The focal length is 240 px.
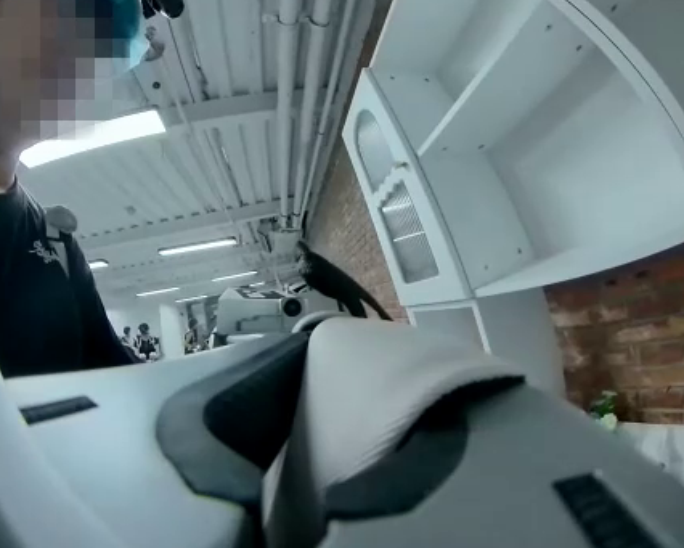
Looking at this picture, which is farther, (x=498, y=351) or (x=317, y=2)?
(x=317, y=2)

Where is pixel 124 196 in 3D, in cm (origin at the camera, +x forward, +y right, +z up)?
(210.2, -252.8, 76.7)

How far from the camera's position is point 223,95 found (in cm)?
136.0

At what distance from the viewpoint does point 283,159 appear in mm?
1800

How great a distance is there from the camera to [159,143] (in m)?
1.595

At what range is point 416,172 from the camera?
0.489 meters

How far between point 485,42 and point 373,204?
1.851ft

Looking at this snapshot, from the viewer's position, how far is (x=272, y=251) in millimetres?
3723

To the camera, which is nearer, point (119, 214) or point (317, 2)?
point (317, 2)

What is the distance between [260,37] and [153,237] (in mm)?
3002

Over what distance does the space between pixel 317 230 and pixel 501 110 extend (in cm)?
299.9

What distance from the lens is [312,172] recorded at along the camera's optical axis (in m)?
2.104

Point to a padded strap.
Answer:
(376, 399)

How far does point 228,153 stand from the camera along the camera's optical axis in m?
2.052

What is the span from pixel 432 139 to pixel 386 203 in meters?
0.266

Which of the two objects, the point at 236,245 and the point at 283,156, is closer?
the point at 283,156

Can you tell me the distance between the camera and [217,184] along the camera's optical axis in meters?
2.465

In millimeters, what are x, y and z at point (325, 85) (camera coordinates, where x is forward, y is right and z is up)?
(1243, -93, 1181)
